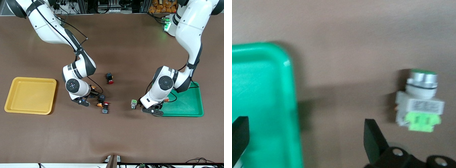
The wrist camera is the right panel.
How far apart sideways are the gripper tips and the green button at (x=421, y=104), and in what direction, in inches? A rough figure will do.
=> Looks like 5 inches to the right.
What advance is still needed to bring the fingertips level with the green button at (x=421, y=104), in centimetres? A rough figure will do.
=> 4 centimetres more.
